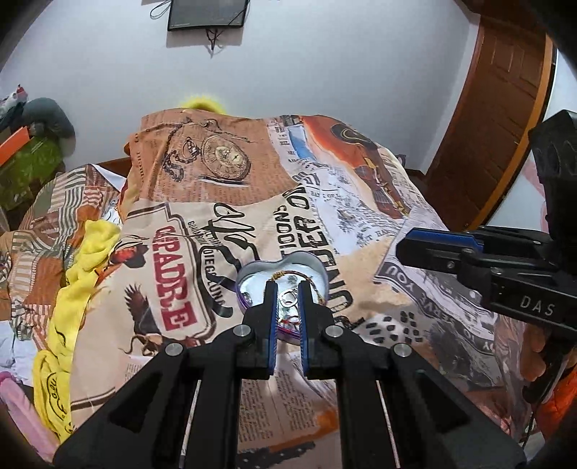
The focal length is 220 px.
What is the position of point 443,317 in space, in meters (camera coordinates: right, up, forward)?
(0.188, -0.104, 0.208)

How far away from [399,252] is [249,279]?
15.8 cm

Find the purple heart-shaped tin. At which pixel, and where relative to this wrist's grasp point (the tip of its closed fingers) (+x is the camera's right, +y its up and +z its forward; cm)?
(249, 274), offset (-4.3, -1.0, 10.3)

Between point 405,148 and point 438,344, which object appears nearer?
point 438,344

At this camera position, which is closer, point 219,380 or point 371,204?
point 219,380

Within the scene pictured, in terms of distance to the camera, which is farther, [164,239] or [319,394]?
[164,239]

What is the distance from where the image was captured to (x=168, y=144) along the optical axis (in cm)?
39.5

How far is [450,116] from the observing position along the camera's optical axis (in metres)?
1.44

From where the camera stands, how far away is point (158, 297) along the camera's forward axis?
198 millimetres

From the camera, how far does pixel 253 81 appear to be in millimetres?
1043

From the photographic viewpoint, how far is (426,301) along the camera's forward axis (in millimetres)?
225

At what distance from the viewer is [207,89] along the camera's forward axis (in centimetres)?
99.6

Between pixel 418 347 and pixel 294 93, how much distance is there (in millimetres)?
1389

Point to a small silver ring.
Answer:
[287,297]

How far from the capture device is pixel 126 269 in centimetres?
20.9

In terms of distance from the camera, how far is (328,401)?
160 millimetres

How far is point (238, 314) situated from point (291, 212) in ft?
0.55

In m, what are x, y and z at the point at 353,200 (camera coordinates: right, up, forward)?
(0.124, 0.061, 0.412)

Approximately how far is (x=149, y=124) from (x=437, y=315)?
2.262 feet
